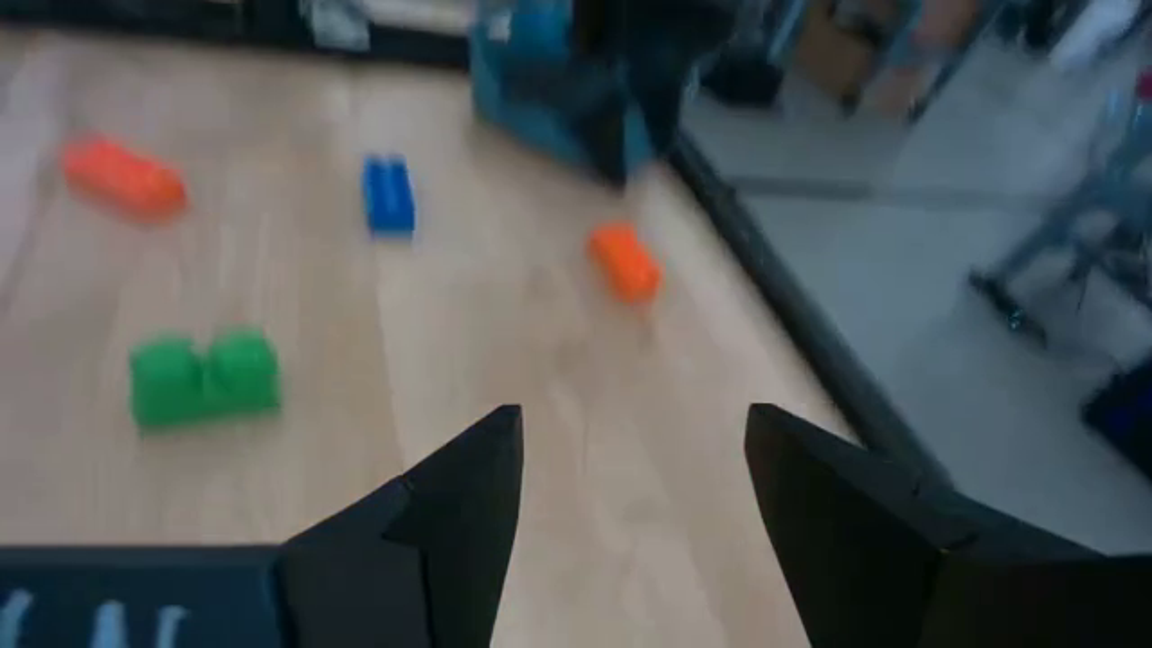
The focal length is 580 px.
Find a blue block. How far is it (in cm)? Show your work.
Position in the image: (389, 204)
Opposite edges: (366, 199), (413, 193)
Span in the image = sqrt((413 - 366)^2 + (199 - 193)^2) = 47 px
True span: about 3.2 cm
Distance from the camera = focal length * true span / span in the image = 580 * 3.2 / 47 = 39.5 cm
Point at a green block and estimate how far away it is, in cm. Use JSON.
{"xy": [189, 387], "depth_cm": 27.5}
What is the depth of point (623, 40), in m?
0.33
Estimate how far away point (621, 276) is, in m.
0.43
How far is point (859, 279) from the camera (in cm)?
219.2
